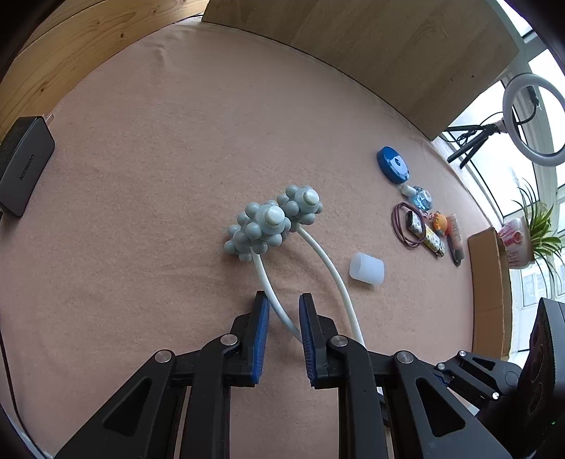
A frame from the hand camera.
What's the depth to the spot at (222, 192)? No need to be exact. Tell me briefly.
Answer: Looking through the camera, the spot at (222, 192) is about 0.14 metres away.
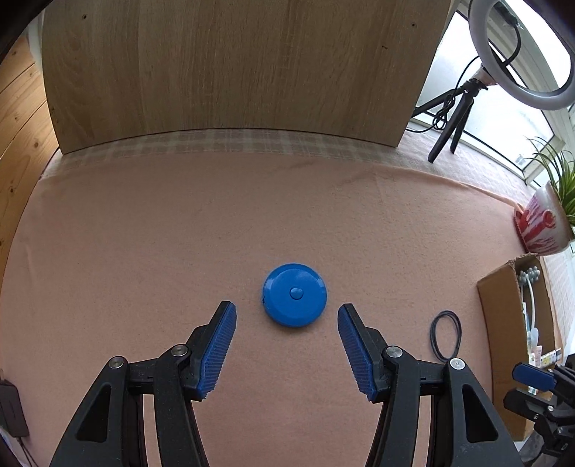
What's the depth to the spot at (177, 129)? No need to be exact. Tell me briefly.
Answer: Looking through the camera, the spot at (177, 129) is about 0.25 metres away.
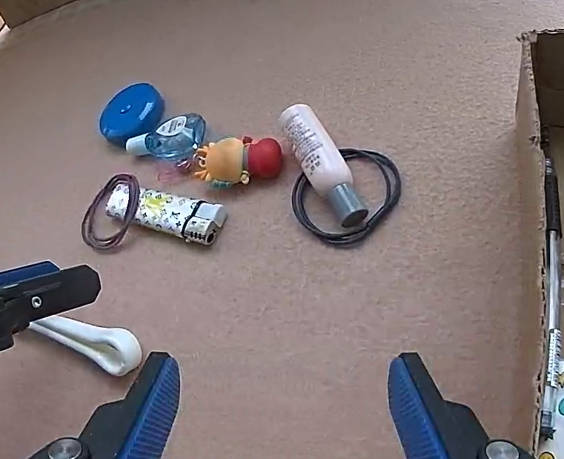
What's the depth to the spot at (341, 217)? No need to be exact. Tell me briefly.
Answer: Looking through the camera, the spot at (341, 217) is about 0.21 metres away.
